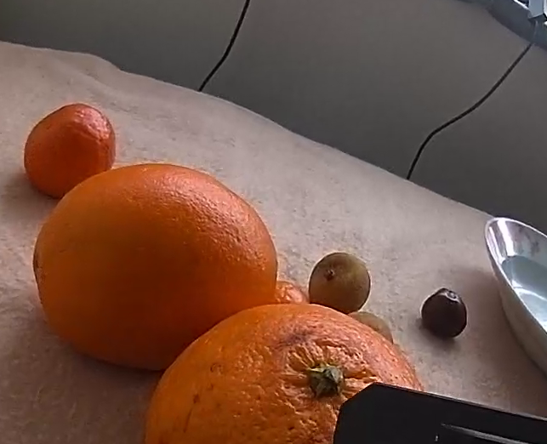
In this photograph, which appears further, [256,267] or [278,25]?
[278,25]

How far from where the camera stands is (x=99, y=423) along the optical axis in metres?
0.133

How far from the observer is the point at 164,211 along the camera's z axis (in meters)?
0.140

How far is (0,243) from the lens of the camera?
0.578 feet

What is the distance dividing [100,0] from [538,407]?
0.484m

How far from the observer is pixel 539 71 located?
1.687 ft

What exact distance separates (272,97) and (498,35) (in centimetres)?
24.4

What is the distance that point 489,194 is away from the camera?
0.593 m

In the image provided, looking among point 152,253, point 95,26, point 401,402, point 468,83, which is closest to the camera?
point 401,402

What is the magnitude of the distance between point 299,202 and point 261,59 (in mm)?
250

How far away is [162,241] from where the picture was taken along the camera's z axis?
137mm

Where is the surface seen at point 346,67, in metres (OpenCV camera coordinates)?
(0.070, -0.156, 0.503)

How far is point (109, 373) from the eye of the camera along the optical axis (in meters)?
0.149

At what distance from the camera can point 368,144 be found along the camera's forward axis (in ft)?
1.795

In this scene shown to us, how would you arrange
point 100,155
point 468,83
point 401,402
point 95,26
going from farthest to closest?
point 468,83 > point 95,26 > point 100,155 > point 401,402

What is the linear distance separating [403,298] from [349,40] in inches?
12.45

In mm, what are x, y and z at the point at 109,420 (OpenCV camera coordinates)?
(-47, 54, 135)

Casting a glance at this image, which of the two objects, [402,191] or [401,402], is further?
[402,191]

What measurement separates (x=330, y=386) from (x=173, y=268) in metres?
0.055

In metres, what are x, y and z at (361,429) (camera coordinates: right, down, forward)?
(0.016, 0.036, 0.087)

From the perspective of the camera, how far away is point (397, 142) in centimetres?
54.8

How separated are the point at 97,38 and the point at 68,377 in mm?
417

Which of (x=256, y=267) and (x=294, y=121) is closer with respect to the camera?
(x=256, y=267)
